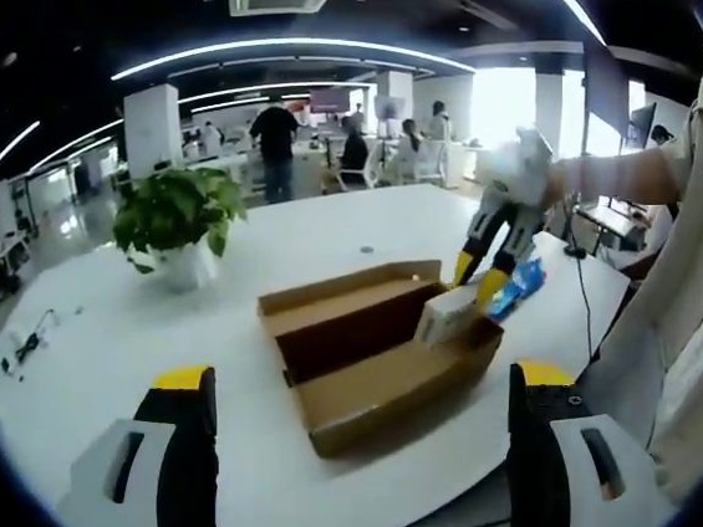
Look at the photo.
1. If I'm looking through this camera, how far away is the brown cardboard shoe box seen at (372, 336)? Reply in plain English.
Seen from the camera, the brown cardboard shoe box seen at (372, 336) lies at a depth of 0.414 m.
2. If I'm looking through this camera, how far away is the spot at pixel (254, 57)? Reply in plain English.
Seen from the camera, the spot at pixel (254, 57) lies at a depth of 3.610 m.
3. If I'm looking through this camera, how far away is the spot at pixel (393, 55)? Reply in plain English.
Seen from the camera, the spot at pixel (393, 55) lies at a depth of 4.234 m.
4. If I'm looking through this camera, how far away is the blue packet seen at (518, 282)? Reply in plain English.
Seen from the camera, the blue packet seen at (518, 282) lies at a depth of 0.503 m.
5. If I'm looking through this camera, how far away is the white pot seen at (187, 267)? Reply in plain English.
Seen from the camera, the white pot seen at (187, 267) lies at a depth of 0.547 m.
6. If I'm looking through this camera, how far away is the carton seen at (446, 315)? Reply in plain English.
Seen from the camera, the carton seen at (446, 315) lies at a depth of 0.255 m.
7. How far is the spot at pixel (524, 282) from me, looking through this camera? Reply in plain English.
From the lens, the spot at pixel (524, 282) is about 0.502 m away.
